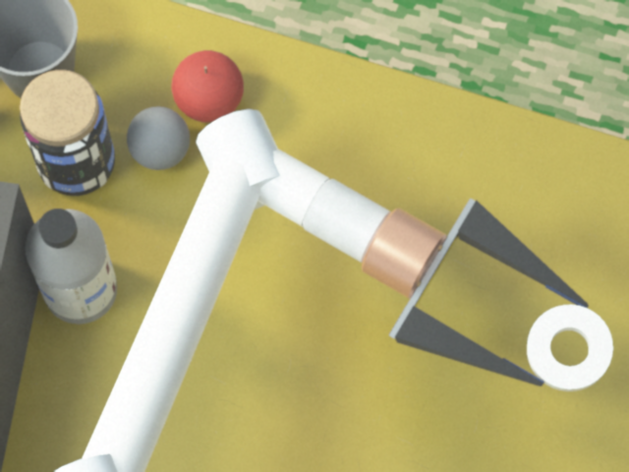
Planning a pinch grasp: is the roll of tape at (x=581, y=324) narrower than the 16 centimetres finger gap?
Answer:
yes
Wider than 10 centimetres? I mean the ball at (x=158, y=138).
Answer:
no
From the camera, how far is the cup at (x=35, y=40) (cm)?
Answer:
169 centimetres
